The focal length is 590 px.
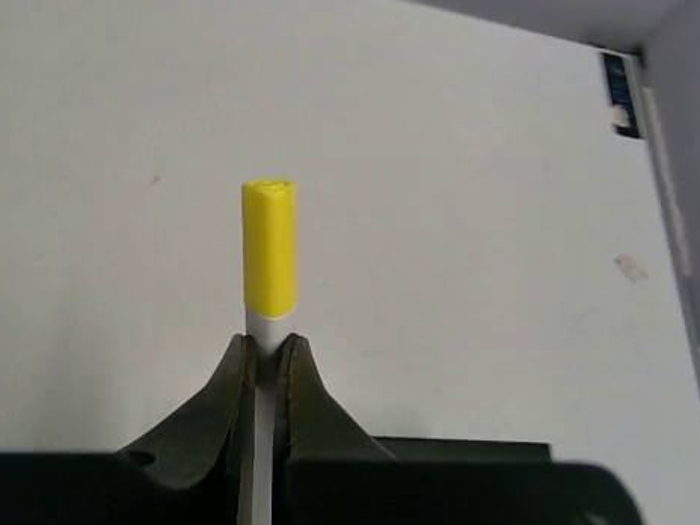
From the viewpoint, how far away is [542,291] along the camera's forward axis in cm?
53.5

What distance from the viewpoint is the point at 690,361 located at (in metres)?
0.56

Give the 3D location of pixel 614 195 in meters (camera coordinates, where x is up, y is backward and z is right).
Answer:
(0.066, -0.611, 0.261)

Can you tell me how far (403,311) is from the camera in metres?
0.48

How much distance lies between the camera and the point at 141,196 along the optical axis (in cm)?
44.1

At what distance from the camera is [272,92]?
0.52 m

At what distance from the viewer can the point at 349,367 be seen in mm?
446

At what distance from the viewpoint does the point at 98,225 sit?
42.2 centimetres

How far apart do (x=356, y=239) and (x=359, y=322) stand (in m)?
0.07

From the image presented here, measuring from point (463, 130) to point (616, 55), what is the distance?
25.1 centimetres

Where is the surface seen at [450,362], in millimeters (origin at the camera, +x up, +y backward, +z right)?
(-80, -477, 79)

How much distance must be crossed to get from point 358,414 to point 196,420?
1.175 ft

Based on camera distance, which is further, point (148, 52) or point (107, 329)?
point (148, 52)

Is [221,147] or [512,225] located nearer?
[221,147]

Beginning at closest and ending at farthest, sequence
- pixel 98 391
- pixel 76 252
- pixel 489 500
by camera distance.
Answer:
pixel 489 500
pixel 98 391
pixel 76 252

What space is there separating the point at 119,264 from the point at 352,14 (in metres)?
0.34

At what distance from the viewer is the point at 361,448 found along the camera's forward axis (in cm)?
8.1

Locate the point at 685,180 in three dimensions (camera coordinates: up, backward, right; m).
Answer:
(0.086, -0.655, 0.353)

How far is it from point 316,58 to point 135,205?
226 mm

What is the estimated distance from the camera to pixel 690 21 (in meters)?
0.69

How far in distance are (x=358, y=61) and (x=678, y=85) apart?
37.2 centimetres

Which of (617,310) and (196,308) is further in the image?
(617,310)

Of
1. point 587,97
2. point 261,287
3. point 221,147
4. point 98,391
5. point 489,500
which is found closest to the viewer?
point 489,500
